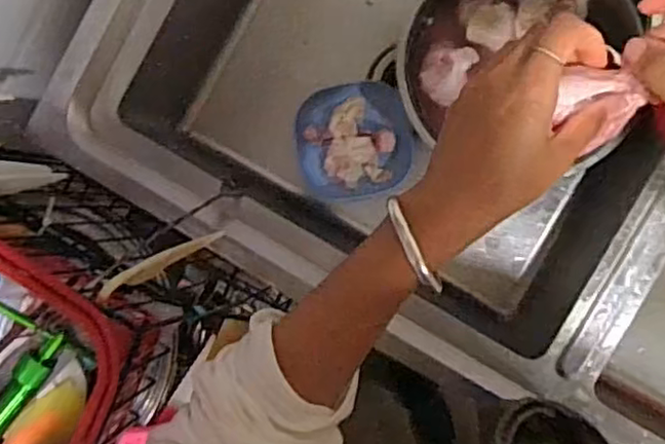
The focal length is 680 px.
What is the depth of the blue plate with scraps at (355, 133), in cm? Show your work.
Edges: (294, 141), (415, 141)
True size ≈ 15.6 cm
Size in the image = 415 - 294 = 121 px
Depth = focal length · true size / size in the image = 680 · 15.6 / 121 = 87.7 cm
